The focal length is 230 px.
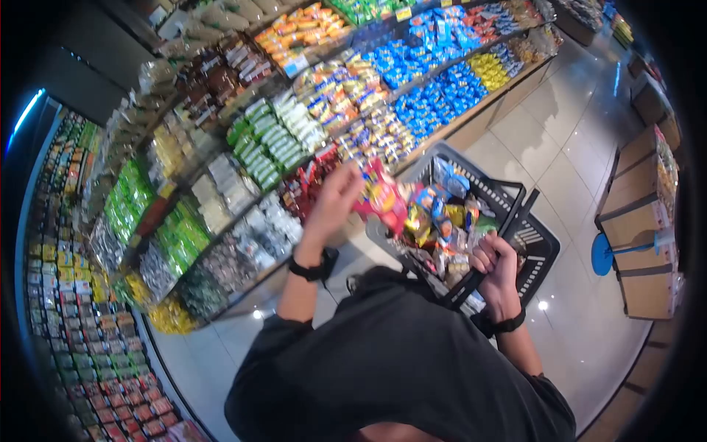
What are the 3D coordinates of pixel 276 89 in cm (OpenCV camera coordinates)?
(-24.6, -46.7, 67.8)

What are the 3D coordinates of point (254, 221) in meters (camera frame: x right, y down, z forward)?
(-0.407, 0.002, 0.943)

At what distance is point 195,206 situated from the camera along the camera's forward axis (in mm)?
784

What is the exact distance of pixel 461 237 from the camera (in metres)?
0.58

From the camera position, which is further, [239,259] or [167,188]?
[239,259]

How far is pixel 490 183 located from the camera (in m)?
0.51

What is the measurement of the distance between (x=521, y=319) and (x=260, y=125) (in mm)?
884

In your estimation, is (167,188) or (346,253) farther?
(346,253)

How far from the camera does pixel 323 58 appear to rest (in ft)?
2.20

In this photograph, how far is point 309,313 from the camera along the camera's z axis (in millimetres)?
416

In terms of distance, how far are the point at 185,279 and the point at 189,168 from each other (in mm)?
690

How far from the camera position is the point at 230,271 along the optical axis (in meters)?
0.98

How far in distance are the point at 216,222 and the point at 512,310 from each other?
3.111 ft

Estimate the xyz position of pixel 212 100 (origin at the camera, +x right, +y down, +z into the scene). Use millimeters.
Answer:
(-395, -355, 510)

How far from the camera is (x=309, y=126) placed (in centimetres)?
70.2

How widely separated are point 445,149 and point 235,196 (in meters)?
0.73

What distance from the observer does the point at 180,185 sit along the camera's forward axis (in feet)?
2.42

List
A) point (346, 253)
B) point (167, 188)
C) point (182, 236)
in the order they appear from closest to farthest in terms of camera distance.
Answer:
point (167, 188) < point (182, 236) < point (346, 253)

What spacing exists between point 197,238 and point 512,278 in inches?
39.59

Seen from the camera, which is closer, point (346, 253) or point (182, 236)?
point (182, 236)

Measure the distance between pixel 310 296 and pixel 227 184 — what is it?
0.61 meters

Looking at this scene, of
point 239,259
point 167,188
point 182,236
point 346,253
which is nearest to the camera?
point 167,188

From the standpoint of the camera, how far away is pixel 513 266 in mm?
304
